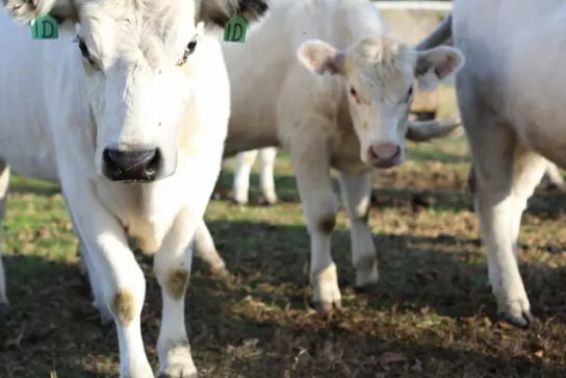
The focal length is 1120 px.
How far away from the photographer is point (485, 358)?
6.71m

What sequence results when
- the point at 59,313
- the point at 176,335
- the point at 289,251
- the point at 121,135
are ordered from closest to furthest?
the point at 121,135, the point at 176,335, the point at 59,313, the point at 289,251

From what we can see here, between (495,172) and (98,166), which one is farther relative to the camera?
(495,172)

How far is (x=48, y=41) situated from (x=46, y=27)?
0.77m

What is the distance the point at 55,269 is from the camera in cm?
865

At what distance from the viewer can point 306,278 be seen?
27.6 feet

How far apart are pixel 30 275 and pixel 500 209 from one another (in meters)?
3.49

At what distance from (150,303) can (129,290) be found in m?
2.31

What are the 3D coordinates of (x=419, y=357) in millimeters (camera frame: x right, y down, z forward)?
(793, 982, 6715)

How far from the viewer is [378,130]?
7327 mm

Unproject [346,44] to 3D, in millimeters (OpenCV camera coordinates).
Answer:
(469, -1061, 8257)

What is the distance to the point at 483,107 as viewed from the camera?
7.71 meters

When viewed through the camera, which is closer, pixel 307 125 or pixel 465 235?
pixel 307 125

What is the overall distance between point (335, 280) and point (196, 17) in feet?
9.23

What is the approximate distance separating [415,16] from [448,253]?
11.3 m

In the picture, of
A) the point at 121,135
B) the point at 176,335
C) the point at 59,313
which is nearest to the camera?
the point at 121,135

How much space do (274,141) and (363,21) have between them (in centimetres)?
115

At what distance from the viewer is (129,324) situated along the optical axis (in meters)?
5.50

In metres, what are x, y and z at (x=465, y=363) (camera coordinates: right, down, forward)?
(1.04, 1.00, 6.60)

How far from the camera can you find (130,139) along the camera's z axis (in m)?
4.81

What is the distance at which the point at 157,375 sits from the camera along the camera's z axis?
5.98 m

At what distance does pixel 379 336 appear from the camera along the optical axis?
23.3ft

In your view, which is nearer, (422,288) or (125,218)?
(125,218)
